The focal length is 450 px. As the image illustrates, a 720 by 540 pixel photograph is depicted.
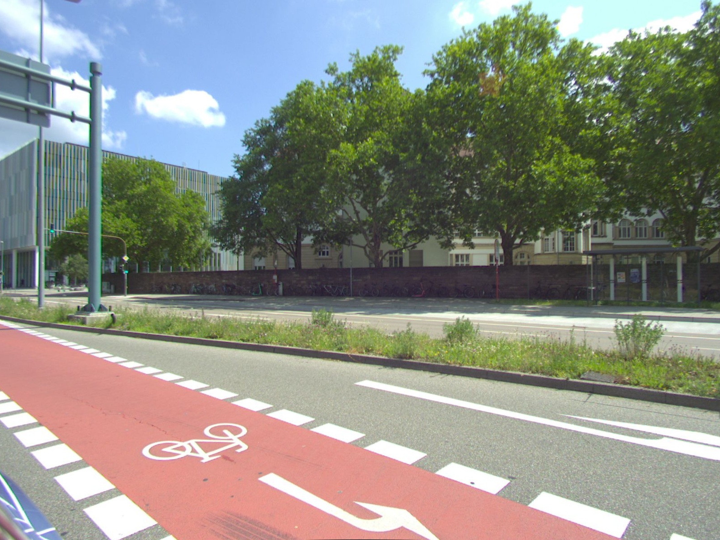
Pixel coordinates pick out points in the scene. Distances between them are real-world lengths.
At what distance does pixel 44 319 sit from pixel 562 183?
2291 centimetres

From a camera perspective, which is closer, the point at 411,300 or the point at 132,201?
the point at 411,300

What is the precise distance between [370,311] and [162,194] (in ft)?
117

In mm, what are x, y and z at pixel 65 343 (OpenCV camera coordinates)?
(-6529, 1589, 10063)

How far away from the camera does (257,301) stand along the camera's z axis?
110 feet

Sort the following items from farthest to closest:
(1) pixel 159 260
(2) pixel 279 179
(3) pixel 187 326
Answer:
(1) pixel 159 260, (2) pixel 279 179, (3) pixel 187 326

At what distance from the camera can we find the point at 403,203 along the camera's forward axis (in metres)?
26.5

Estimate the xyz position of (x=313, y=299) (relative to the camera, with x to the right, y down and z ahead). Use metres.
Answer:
(-3.51, 2.19, 34.33)

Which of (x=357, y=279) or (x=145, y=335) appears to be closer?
(x=145, y=335)

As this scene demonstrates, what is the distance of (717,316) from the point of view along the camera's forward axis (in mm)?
15705

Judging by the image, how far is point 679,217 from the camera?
2651 cm

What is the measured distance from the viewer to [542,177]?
22650mm

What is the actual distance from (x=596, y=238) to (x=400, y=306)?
1715 inches

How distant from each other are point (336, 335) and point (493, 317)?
1163 cm

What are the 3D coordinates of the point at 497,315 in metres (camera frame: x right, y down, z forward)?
(6.18, 1.97, 20.03)

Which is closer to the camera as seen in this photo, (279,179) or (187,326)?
(187,326)

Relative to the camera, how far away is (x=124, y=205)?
51926 millimetres

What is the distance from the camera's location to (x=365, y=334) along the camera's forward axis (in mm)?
9260

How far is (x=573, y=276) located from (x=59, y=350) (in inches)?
1091

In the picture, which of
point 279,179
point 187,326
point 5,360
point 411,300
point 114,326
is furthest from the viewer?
point 279,179

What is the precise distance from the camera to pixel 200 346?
9.27m

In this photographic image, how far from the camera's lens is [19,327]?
45.2 ft

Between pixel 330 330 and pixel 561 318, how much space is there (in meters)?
11.9
